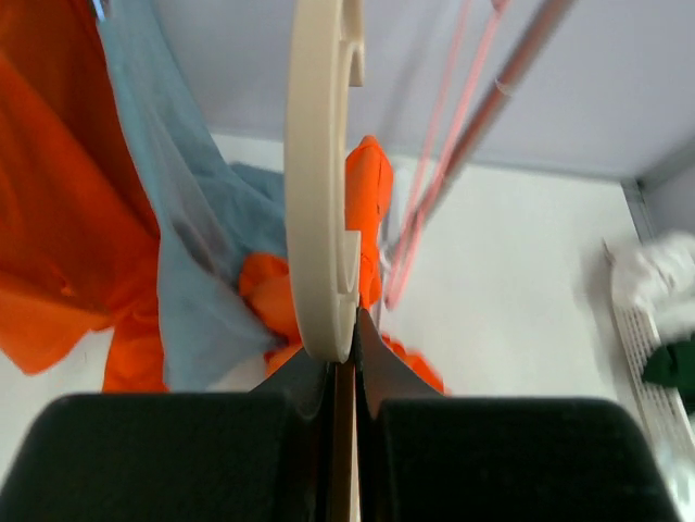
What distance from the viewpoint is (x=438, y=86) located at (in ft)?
2.226

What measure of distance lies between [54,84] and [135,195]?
15.4 cm

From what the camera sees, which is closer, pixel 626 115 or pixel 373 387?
pixel 373 387

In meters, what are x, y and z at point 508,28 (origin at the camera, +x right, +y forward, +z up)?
(0.220, 0.586, 0.328)

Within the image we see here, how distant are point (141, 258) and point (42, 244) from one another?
0.662 ft

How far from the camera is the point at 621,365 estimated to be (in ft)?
2.343

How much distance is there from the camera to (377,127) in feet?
2.499

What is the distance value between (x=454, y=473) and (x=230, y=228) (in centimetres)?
62.0

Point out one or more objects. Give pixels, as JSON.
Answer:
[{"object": "cream hanger", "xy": [320, 196]}]

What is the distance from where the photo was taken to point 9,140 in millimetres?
330

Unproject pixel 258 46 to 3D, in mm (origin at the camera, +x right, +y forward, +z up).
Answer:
(-131, 598, 309)

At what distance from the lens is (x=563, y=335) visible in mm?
715

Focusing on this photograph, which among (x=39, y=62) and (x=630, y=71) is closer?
(x=39, y=62)

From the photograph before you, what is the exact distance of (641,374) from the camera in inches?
26.02

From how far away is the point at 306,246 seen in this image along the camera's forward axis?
68 millimetres

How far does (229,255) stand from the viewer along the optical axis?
0.597 m

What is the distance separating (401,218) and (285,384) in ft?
2.167

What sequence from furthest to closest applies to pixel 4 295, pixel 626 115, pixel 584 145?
pixel 584 145 → pixel 626 115 → pixel 4 295
